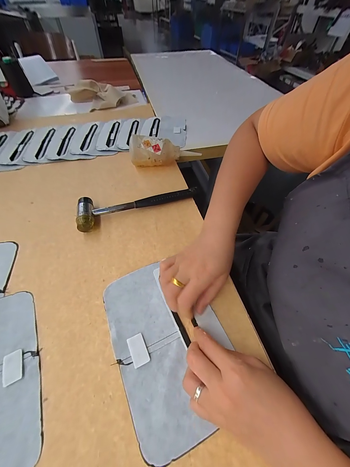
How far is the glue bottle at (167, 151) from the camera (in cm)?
43.9
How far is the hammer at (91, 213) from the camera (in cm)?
36.8
